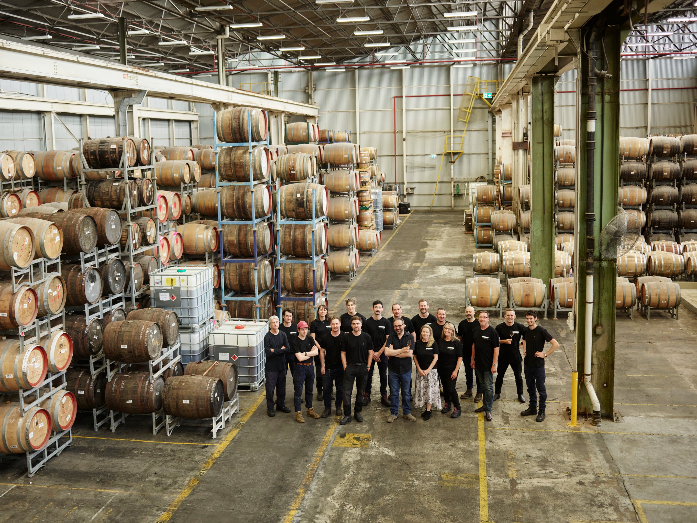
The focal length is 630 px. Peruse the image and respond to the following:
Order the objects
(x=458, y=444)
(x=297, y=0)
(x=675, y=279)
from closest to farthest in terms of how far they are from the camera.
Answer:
(x=458, y=444) < (x=675, y=279) < (x=297, y=0)

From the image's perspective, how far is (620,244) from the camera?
891 centimetres

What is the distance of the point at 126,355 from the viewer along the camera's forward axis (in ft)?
29.8

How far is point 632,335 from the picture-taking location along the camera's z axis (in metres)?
13.5

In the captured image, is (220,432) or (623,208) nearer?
(220,432)

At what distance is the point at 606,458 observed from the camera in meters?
8.10

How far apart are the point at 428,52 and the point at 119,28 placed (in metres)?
20.3

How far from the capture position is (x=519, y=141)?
68.4 ft

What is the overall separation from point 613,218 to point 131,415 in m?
7.86

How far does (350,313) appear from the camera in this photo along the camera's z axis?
1009 cm

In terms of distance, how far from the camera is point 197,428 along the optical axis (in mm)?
9406

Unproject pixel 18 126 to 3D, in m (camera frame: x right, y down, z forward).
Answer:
(-12.39, -5.06, 23.69)

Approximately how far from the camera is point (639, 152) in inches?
797

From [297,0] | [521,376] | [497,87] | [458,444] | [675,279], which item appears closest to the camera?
[458,444]

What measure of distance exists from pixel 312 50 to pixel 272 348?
89.6 ft

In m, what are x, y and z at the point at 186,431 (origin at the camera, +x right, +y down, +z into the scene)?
(-2.39, 2.50, 9.32)

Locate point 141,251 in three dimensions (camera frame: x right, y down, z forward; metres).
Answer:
(-3.80, -0.18, 11.57)

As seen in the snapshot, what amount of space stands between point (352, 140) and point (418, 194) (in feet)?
16.8

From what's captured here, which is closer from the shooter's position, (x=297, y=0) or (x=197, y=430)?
(x=197, y=430)

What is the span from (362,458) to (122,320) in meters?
4.12

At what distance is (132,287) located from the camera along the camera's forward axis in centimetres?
1084

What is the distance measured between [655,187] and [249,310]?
14.5 metres

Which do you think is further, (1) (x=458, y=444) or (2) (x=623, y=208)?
(2) (x=623, y=208)
